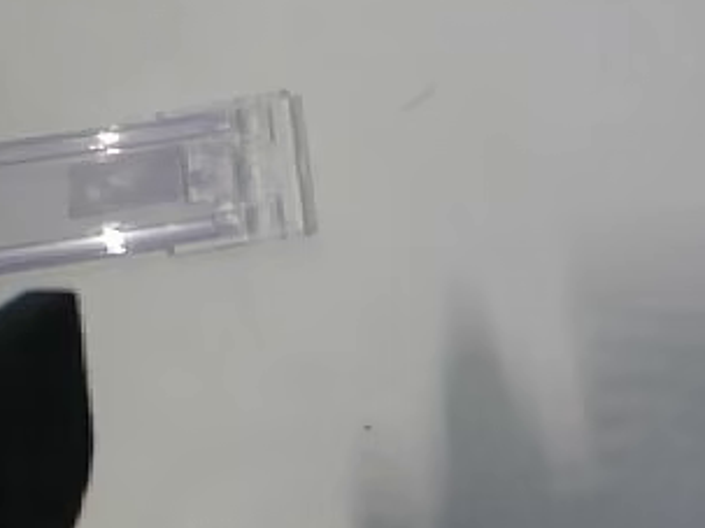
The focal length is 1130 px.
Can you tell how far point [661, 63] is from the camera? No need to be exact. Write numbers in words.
Thirty centimetres.

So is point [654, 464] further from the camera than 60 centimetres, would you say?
No.

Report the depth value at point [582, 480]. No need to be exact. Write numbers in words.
Twenty-nine centimetres.

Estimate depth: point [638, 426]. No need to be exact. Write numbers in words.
Twenty-nine centimetres.

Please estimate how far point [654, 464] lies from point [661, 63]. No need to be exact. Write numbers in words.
Eleven centimetres.

